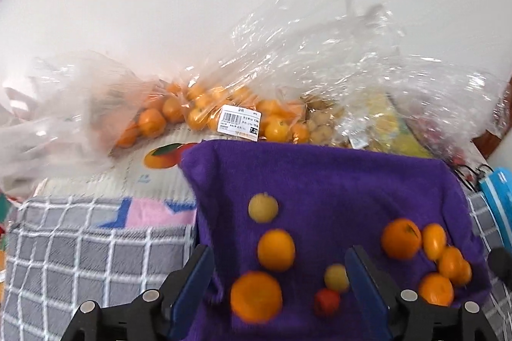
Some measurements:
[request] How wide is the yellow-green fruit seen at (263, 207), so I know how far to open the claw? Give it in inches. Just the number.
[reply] 1.2
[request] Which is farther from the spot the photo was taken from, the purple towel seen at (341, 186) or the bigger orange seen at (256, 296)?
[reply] purple towel
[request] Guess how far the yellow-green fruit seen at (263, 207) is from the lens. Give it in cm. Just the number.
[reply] 22.1
